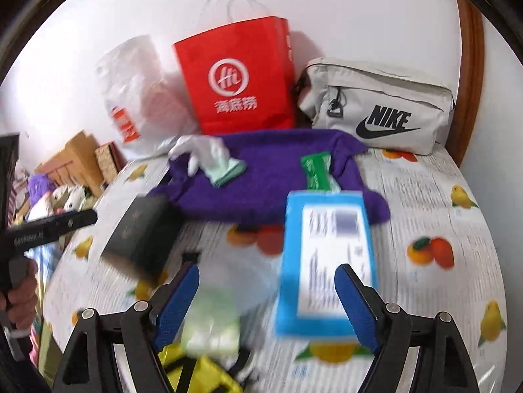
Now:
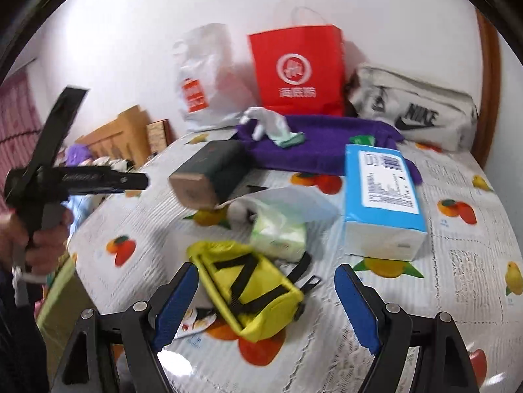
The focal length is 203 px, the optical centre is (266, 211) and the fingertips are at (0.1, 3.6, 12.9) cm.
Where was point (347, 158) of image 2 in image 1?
[288, 220]
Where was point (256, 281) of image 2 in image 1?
[197, 383]
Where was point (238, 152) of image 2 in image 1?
[166, 211]
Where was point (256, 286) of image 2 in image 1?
[197, 389]
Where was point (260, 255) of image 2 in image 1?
[196, 355]
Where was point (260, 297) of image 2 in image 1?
out of view
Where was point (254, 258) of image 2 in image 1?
[191, 359]
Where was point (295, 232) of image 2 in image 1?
[228, 331]
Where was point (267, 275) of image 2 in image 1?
[206, 375]
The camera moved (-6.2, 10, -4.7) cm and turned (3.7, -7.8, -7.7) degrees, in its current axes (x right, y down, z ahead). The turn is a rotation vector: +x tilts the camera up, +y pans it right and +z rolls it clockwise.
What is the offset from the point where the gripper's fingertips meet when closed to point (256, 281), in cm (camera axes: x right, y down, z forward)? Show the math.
In image 1: (197, 383)
Lens distortion: too large to triangulate
Depth by eye ≈ 18.2 cm
Right of the camera ≈ -0.9 cm
Down from the camera ≈ 6.5 cm
Offset = (right, down, depth) − fingertips = (-0.9, 6.5, 18.2) − (0.1, 3.6, 12.9) = (-1.0, 2.9, 5.3) cm
Between the fingers? no
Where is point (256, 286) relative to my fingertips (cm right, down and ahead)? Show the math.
In image 1: (197, 389)
Lens distortion: too large to triangulate
Depth by eye ≈ 17.8 cm
Right of the camera ≈ -1.0 cm
Down from the camera ≈ 6.9 cm
Offset = (right, down, depth) − fingertips = (-1.0, 6.9, 17.8) − (0.1, 3.6, 12.9) = (-1.1, 3.3, 4.9) cm
Between the fingers? no
